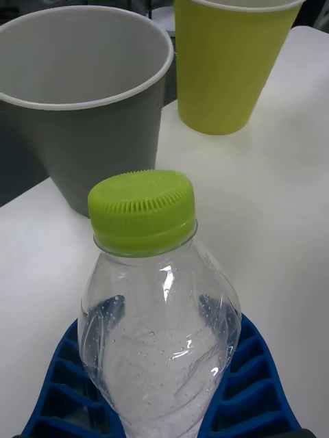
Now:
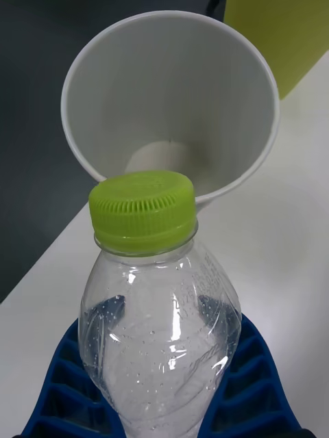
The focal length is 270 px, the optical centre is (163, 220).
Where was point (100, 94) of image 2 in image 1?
[37, 68]
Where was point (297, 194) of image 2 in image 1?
[240, 208]
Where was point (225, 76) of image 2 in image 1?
[146, 63]
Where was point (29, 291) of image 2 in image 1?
out of view
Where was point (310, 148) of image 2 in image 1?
[257, 171]
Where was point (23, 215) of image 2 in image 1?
out of view
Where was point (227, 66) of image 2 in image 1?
[146, 52]
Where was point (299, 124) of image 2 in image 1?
[247, 152]
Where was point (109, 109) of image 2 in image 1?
[49, 91]
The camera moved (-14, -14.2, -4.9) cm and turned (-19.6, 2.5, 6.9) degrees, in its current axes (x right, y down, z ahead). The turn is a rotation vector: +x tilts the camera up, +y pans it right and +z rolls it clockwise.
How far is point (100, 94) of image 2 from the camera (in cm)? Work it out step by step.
Same point in image 1: (37, 68)
Lens distortion: small
Without the rotation = (37, 68) rotated by (19.6, -2.5, -6.9) degrees = (-51, -71)
Disparity in y = -71 - 94 = -165 px
Pixels from centre = -71 - 220 = -291 px
Depth = (focal length * move down - pixels from centre * move ahead) / disparity = (270 * (-14.2) - (-291) * (-4.9)) / (-165) = (-3834 - 1425.9) / (-165) = -5259.9 / (-165) = 31.9 cm
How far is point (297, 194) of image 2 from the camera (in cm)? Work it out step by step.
Same point in image 1: (240, 208)
Lens distortion: small
Without the rotation = (240, 208) rotated by (19.6, -2.5, -6.9) degrees = (225, 102)
Disparity in y = 102 - 194 = -92 px
Pixels from centre = 102 - 220 = -118 px
Depth = (focal length * move down - pixels from centre * move ahead) / disparity = (270 * (-14.2) - (-118) * (-4.9)) / (-92) = (-3834 - 578.2) / (-92) = -4412.2 / (-92) = 48.0 cm
